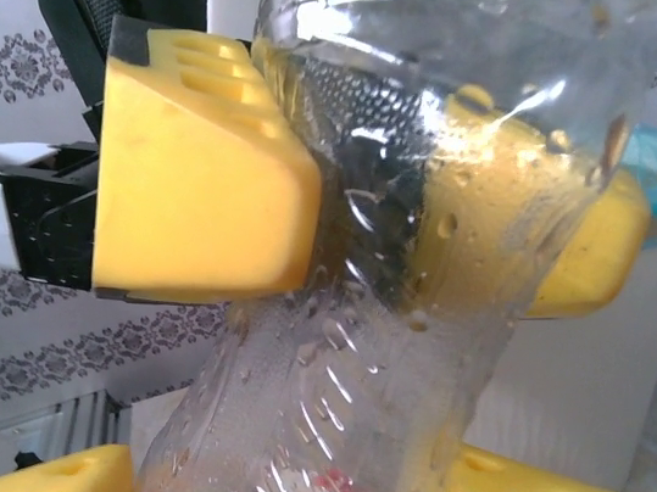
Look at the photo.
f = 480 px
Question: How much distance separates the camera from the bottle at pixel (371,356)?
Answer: 0.065 m.

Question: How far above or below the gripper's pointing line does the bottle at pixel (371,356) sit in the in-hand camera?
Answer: 0.036 m up.

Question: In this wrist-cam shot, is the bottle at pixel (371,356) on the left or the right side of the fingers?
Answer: Right.

